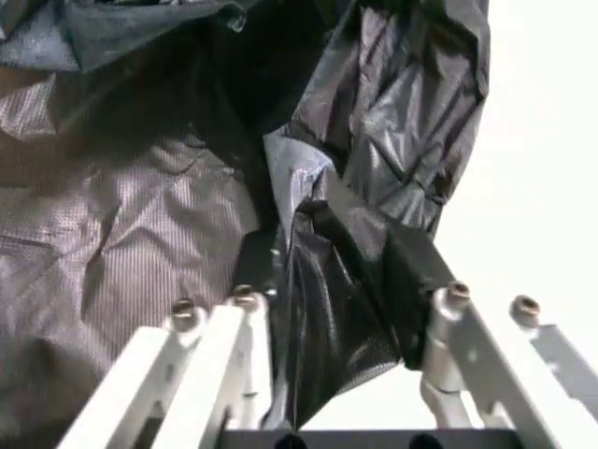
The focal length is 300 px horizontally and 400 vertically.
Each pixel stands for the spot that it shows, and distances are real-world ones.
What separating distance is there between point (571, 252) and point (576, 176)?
64 millimetres

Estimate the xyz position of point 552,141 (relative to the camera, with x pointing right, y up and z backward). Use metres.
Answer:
(0.244, 0.060, -0.284)

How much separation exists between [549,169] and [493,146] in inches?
2.34

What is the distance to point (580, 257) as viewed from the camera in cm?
31.8

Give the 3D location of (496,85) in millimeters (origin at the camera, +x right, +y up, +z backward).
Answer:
(183, 96, -273)

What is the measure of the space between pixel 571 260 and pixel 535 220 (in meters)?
0.054

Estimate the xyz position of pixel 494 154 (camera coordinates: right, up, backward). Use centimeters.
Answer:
(19.5, 5.3, -29.4)

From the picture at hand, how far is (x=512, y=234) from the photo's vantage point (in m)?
0.316

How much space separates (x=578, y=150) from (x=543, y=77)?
6.9cm

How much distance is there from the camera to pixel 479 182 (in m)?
0.304

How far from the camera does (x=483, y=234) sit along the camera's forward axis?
1.035 ft

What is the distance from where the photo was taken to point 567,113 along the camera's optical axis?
0.275m

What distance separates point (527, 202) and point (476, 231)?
5.4 cm

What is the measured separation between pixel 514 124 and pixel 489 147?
0.082ft

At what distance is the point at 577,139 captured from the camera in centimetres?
28.2

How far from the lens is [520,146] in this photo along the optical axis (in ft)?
0.948

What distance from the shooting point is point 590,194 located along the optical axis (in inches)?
11.71

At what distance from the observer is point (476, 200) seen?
0.309 meters
